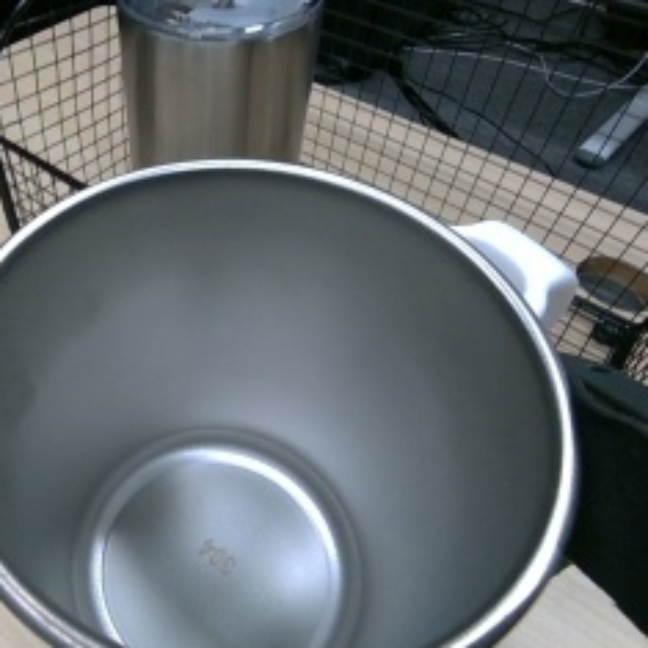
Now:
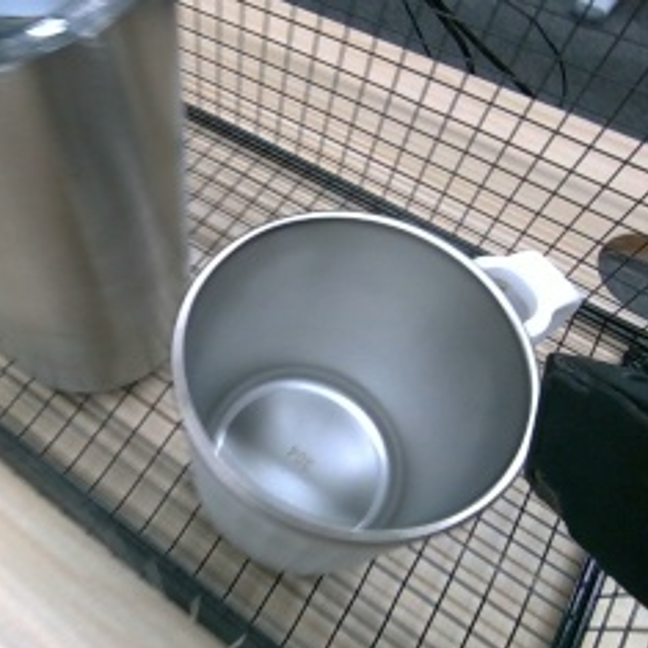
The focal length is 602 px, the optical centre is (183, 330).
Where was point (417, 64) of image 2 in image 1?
[443, 139]
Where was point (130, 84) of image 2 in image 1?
[284, 70]
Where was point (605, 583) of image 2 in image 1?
hidden
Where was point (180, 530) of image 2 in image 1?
hidden
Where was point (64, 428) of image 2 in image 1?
hidden
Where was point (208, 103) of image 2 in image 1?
hidden
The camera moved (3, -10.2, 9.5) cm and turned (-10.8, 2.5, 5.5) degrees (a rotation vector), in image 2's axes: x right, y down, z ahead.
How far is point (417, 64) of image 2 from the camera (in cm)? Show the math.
Same point in image 1: (443, 139)
Lens distortion: small
Corrected for the turn = (443, 139) rotated by (10.8, -2.5, -5.5) degrees = (407, -16)
Shift in y = -16 - 64 = -80 px
Pixels from centre = -16 - 330 = -346 px
Depth = (focal length * move down - pixels from centre * move ahead) / shift = (602 * (-10.2) - (-346) * 9.5) / (-80) = (-6140.4 - (-3287)) / (-80) = -2853.4 / (-80) = 35.7 cm
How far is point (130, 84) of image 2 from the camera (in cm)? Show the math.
Same point in image 1: (284, 70)
Lens distortion: small
Corrected for the turn = (284, 70) rotated by (10.8, -2.5, -5.5) degrees = (233, -85)
Shift in y = -85 - 84 = -169 px
Pixels from centre = -85 - 330 = -415 px
Depth = (focal length * move down - pixels from centre * move ahead) / shift = (602 * (-10.2) - (-415) * 9.5) / (-169) = (-6140.4 - (-3942.5)) / (-169) = -2197.9 / (-169) = 13.0 cm
